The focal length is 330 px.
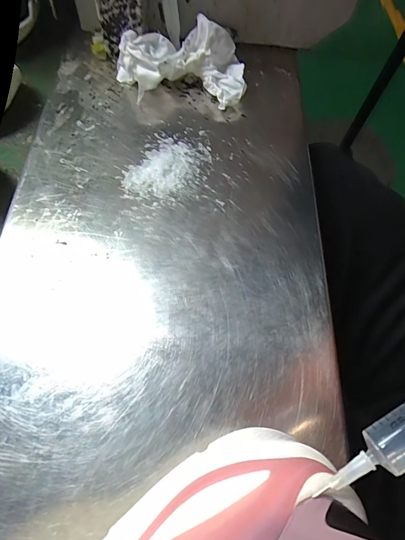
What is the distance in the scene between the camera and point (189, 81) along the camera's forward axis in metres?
0.324

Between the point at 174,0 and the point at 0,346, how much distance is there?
0.322 m

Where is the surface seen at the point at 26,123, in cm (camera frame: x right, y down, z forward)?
(-17.3, -14.4, 32.4)

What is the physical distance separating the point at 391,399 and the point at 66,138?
1.300 ft

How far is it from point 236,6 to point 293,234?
0.241 metres

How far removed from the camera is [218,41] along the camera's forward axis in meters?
0.296

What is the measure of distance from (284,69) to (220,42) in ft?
0.251

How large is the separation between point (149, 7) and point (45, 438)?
379 millimetres

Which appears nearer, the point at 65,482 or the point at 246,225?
the point at 65,482

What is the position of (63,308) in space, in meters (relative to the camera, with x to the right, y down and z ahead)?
(-0.091, 0.025, 0.216)

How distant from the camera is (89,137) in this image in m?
0.283

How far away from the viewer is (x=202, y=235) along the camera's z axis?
246mm

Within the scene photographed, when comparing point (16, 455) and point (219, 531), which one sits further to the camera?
point (16, 455)

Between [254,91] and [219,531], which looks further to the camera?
[254,91]

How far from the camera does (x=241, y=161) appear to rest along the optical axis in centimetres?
28.1

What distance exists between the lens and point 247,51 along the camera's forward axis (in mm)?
334

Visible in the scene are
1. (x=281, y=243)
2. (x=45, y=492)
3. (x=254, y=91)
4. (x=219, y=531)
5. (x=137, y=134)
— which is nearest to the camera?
(x=219, y=531)

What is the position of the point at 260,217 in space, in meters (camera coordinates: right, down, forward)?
(0.046, -0.041, 0.258)

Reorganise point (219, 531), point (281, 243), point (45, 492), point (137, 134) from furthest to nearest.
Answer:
point (137, 134), point (281, 243), point (45, 492), point (219, 531)

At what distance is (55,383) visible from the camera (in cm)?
19.7

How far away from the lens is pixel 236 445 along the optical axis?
144mm

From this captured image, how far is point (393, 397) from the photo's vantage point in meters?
0.334

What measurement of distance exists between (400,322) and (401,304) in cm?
1.8
